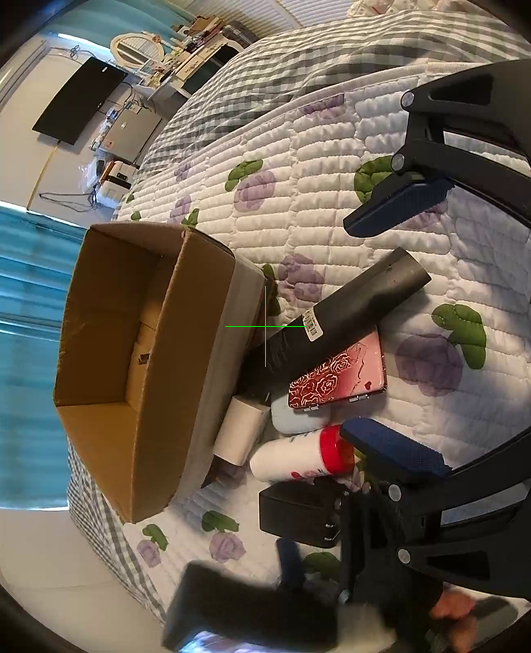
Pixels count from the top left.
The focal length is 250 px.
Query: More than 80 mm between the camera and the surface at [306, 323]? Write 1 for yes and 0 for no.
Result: 1
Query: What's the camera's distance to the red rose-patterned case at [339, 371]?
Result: about 152 mm
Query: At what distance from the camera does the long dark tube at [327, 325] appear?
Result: about 157 mm
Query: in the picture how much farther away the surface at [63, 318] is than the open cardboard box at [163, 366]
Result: about 76 mm
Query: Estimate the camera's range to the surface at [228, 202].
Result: about 227 mm
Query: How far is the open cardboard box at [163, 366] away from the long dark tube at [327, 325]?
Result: about 100 mm
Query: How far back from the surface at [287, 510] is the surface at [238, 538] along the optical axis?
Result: about 36 mm
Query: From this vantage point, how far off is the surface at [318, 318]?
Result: about 162 mm
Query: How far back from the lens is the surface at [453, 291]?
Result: about 130 mm
